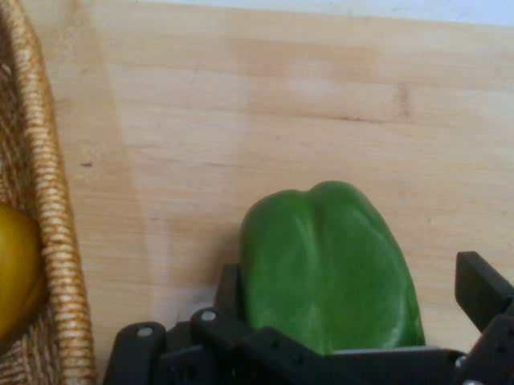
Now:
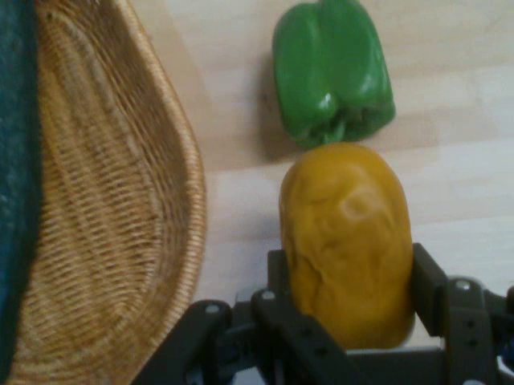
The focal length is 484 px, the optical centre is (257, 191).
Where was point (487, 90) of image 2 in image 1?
out of view
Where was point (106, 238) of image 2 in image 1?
out of view
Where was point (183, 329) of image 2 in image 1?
on the gripper
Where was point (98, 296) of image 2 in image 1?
out of view
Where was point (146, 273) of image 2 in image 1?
out of view
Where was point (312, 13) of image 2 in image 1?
[327, 209]
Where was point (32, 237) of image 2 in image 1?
out of view
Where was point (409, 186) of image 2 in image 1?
out of view
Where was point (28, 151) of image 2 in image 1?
out of view
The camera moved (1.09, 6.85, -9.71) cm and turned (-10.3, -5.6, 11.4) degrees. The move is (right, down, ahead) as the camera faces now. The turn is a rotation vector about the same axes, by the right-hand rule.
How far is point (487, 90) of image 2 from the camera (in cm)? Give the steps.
Same point in image 1: out of view, so can't triangulate
Depth by eye ≈ 30.7 cm
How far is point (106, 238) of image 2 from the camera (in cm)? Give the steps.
Same point in image 1: out of view, so can't triangulate
Depth by eye ≈ 31.6 cm
